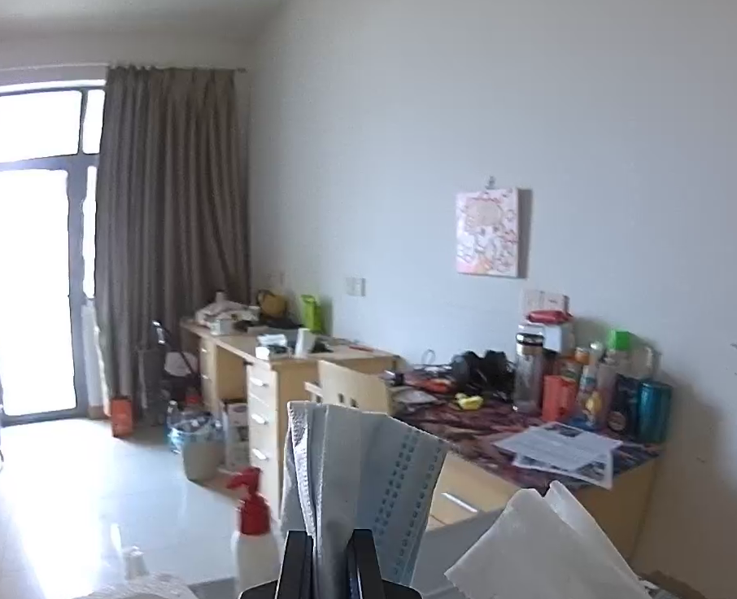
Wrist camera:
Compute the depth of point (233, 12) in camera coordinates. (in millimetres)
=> About 3322 millimetres.
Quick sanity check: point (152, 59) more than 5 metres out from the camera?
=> No.
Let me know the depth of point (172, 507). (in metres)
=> About 2.095 metres.
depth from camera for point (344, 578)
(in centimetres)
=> About 9.6 centimetres.
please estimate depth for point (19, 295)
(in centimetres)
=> About 307.1 centimetres.
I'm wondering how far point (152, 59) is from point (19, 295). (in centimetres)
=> About 207.9 centimetres.
